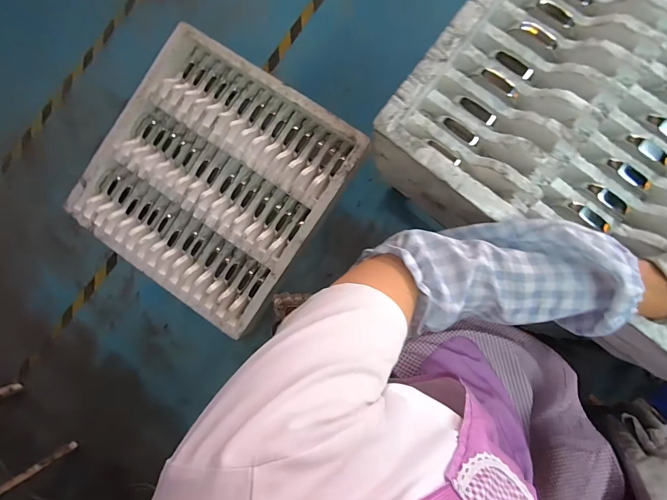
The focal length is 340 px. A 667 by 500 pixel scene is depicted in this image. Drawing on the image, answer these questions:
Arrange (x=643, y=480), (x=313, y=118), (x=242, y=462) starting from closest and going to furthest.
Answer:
1. (x=242, y=462)
2. (x=643, y=480)
3. (x=313, y=118)

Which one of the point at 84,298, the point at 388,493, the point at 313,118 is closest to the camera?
the point at 388,493

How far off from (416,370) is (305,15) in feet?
4.951

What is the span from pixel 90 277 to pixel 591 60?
179.8 centimetres

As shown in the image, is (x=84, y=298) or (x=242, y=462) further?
(x=84, y=298)

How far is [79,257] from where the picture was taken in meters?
1.522

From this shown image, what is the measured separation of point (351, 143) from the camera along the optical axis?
0.773 meters

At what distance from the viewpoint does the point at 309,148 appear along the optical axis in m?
0.806

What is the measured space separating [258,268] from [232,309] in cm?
11.3

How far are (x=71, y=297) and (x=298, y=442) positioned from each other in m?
1.758

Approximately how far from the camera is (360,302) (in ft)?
0.839

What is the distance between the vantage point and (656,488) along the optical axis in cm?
35.1

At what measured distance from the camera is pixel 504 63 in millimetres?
409

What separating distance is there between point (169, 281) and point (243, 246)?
0.203 metres

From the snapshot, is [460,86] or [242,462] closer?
[242,462]

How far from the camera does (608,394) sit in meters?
1.200

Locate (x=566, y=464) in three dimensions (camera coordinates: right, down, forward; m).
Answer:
(0.376, 0.346, 0.546)

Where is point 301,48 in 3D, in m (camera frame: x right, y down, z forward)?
(-0.133, -0.851, 1.424)

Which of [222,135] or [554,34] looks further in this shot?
[222,135]

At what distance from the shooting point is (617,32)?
1.230 ft

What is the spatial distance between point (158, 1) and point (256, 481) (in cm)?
195.8

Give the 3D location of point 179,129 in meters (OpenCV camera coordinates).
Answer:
(-0.389, -0.304, 0.853)

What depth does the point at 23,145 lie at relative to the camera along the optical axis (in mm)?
1615
